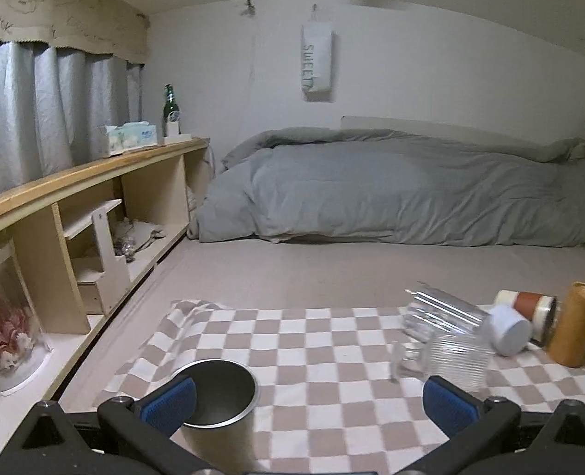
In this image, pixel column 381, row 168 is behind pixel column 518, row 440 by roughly 1.129 m.
